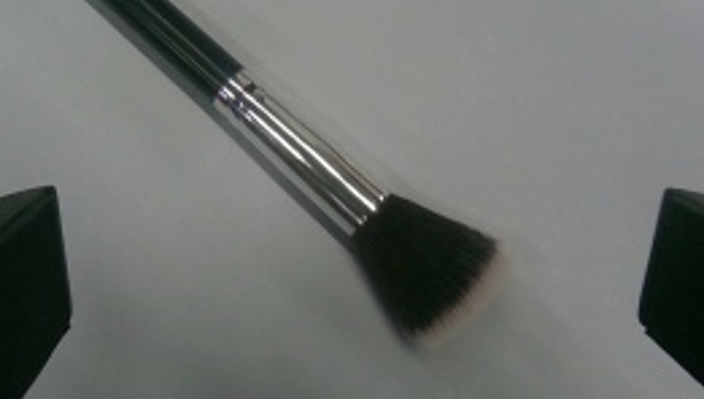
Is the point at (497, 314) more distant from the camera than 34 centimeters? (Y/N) N.
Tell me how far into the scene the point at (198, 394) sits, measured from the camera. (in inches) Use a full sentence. The distance from the camera to the point at (198, 394) is 5.4 inches.
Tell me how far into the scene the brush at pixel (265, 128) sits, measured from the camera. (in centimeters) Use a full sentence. Relative to the camera, the brush at pixel (265, 128) sits at a depth of 14.4 centimeters.
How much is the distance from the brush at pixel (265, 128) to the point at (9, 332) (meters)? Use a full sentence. The distance separating the brush at pixel (265, 128) and the point at (9, 332) is roughly 0.083 meters.
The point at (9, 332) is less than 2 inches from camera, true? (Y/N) N.
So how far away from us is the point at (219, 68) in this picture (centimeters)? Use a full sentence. The range from the camera to the point at (219, 68) is 13.9 centimeters.
